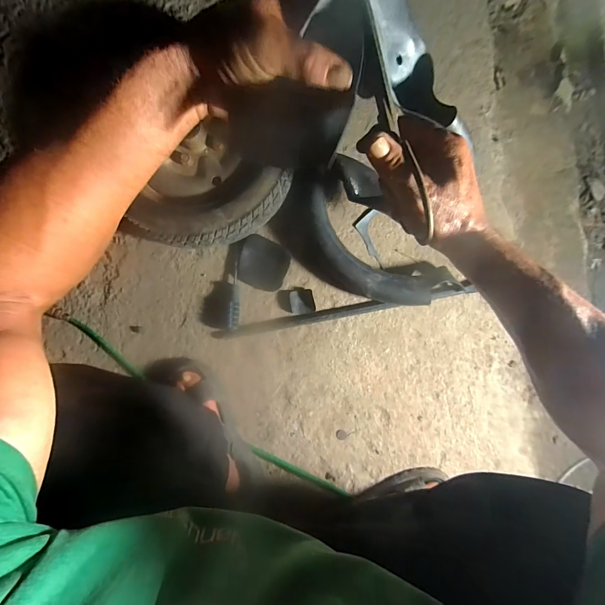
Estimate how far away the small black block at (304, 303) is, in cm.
64.3
